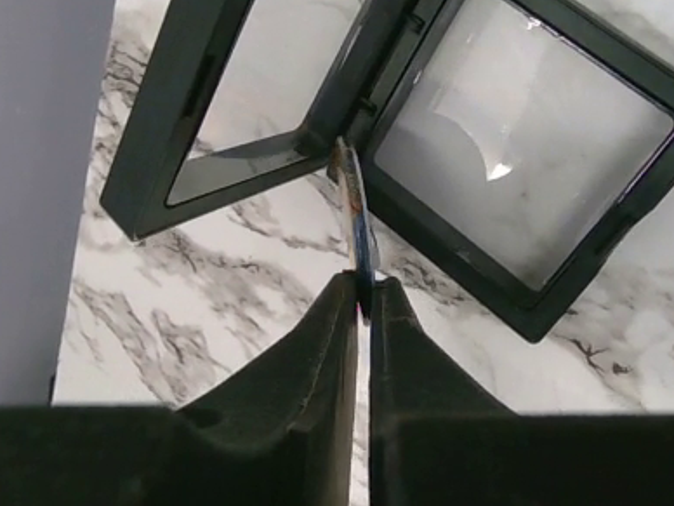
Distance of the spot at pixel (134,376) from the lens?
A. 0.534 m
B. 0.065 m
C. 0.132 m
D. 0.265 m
D.

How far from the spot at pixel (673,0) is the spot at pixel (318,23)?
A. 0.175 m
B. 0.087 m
B.

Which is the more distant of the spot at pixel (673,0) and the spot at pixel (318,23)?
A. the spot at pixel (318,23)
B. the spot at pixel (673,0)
A.

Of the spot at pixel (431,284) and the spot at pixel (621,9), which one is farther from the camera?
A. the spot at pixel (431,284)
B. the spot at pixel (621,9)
A.

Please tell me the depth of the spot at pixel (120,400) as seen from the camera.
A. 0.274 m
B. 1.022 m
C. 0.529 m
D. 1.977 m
A.

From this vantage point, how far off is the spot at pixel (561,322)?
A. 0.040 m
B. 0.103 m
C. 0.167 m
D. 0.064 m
C.

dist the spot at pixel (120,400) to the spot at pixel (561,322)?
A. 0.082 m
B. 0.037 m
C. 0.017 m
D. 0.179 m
D.

